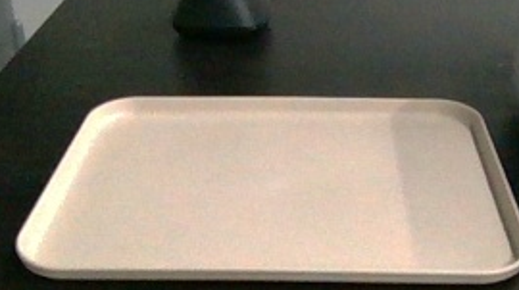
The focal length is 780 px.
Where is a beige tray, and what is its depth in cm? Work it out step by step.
Location: (170, 187)
Edges: (49, 185), (511, 192)
Size in pixels = sqrt((511 - 49)^2 + (192 - 185)^2) = 462 px
Real size: about 30.1 cm
Distance = focal length * real size / size in pixels = 780 * 30.1 / 462 = 50.8 cm
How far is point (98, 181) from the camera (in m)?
0.532
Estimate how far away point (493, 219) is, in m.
0.487
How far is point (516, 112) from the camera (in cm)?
61.9
